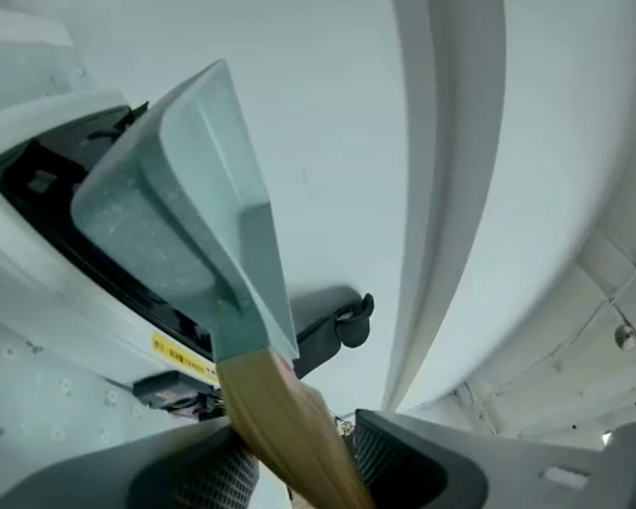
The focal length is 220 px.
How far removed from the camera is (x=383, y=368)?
154.8 centimetres

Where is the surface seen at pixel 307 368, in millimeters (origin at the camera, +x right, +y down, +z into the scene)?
(-44, 507, 912)

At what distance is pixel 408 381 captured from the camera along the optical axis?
64.56 inches

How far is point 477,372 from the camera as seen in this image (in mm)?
2797

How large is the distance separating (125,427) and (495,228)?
918 millimetres

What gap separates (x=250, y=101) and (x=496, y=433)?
473.5 centimetres

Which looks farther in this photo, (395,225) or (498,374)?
(498,374)

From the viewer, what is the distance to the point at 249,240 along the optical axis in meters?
0.185

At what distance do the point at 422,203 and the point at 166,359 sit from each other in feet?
2.475

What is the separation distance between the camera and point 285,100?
0.424 m

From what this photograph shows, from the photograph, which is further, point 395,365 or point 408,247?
point 395,365

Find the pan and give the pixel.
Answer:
[189,207]

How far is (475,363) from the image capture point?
7.451 feet

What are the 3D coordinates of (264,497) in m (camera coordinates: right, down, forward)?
(-0.080, 0.370, 0.214)

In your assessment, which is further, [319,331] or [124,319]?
[319,331]

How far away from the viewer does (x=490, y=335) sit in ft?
5.113

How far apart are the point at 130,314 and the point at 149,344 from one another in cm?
2.4

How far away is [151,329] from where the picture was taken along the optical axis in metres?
0.121
